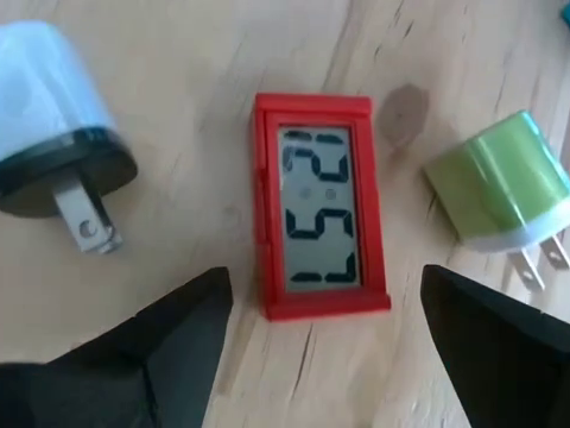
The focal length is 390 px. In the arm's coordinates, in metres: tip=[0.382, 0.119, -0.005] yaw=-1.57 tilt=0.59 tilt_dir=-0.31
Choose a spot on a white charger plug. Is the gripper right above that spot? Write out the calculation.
White charger plug: at (29, 119)
Spot straight below the gripper: (334, 278)
Offset right in the picture ~ -0.069 m
Offset up in the picture ~ 0.029 m
Picture right, in the arm's axes = (cos(yaw), sin(yaw)) = (cos(-1.57), sin(-1.57)) = (0.001, -1.000)
Picture up, in the arm's axes = (-sin(yaw), cos(yaw)) = (1.000, 0.001)
Move = offset right * picture right + offset up * picture up = -0.069 * (0.001, -1.000) + 0.029 * (1.000, 0.001) = (0.029, 0.069) m
New position = tip + move = (0.382, 0.119) + (0.029, 0.069) = (0.411, 0.188) m
Distance to move = sqrt(0.029**2 + 0.069**2) = 0.075 m
Lined up (within 0.02 m)? 0.075 >= 0.02, so no
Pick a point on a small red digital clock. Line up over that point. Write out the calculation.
Small red digital clock: at (318, 207)
Spot straight below the gripper: (334, 278)
Offset right in the picture ~ -0.006 m
Offset up in the picture ~ 0.019 m
Picture right, in the arm's axes = (cos(yaw), sin(yaw)) = (cos(-1.57), sin(-1.57)) = (0.001, -1.000)
Picture up, in the arm's axes = (-sin(yaw), cos(yaw)) = (1.000, 0.001)
Move = offset right * picture right + offset up * picture up = -0.006 * (0.001, -1.000) + 0.019 * (1.000, 0.001) = (0.019, 0.006) m
New position = tip + move = (0.382, 0.119) + (0.019, 0.006) = (0.401, 0.125) m
Distance to move = sqrt(0.019**2 + 0.006**2) = 0.01992 m
Lined up to begin with (within 0.02 m)? 0.01992 < 0.02, so yes
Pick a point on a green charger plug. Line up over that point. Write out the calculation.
Green charger plug: at (502, 178)
Spot straight below the gripper: (334, 278)
Offset right in the picture ~ 0.040 m
Offset up in the picture ~ 0.026 m
Picture right, in the arm's axes = (cos(yaw), sin(yaw)) = (cos(-1.57), sin(-1.57)) = (0.001, -1.000)
Picture up, in the arm's axes = (-sin(yaw), cos(yaw)) = (1.000, 0.001)
Move = offset right * picture right + offset up * picture up = 0.040 * (0.001, -1.000) + 0.026 * (1.000, 0.001) = (0.026, -0.040) m
New position = tip + move = (0.382, 0.119) + (0.026, -0.040) = (0.408, 0.079) m
Distance to move = sqrt(0.026**2 + (-0.040)**2) = 0.048 m
Lined up to begin with (within 0.02 m)? 0.048 >= 0.02, so no
